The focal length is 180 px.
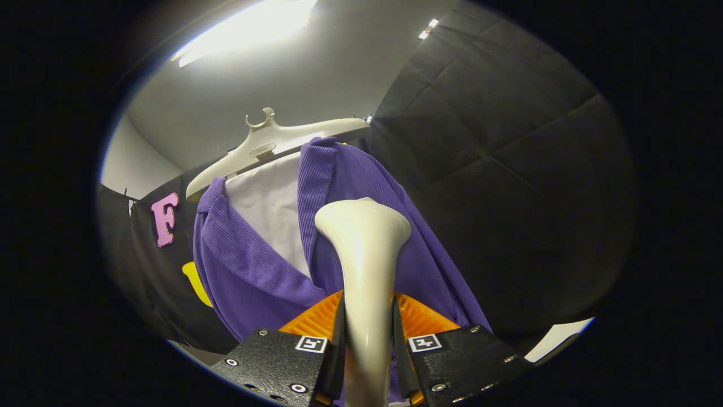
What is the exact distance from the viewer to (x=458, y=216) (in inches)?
25.47

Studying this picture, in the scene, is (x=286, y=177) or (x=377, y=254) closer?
(x=377, y=254)

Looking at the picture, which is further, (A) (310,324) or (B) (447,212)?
(B) (447,212)

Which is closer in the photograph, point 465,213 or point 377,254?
point 377,254

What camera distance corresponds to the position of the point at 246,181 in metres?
0.21

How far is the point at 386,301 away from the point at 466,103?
0.68m

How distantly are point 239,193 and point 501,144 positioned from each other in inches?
25.05

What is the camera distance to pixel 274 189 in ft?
0.70

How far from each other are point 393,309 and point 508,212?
1.782 ft

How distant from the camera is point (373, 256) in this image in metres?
0.12

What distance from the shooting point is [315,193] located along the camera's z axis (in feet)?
0.65

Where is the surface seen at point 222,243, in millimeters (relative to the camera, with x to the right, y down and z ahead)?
(-171, 44, 168)

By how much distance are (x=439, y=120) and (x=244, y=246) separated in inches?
29.18

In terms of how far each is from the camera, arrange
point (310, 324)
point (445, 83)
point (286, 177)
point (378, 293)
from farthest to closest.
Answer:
point (445, 83), point (286, 177), point (378, 293), point (310, 324)

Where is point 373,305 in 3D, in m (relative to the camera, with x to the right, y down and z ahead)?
(0.004, 0.069, 0.104)

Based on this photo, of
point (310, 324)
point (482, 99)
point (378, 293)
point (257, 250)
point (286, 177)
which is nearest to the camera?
point (310, 324)

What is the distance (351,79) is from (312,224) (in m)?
1.85

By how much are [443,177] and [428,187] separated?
0.11 meters

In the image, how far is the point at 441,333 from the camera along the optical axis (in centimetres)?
6.3

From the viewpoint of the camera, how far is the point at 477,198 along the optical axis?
0.55 meters

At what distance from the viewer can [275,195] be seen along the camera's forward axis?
211 millimetres

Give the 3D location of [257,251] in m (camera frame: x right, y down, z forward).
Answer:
(-0.124, 0.052, 0.179)

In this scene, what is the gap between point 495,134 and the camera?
0.41 metres
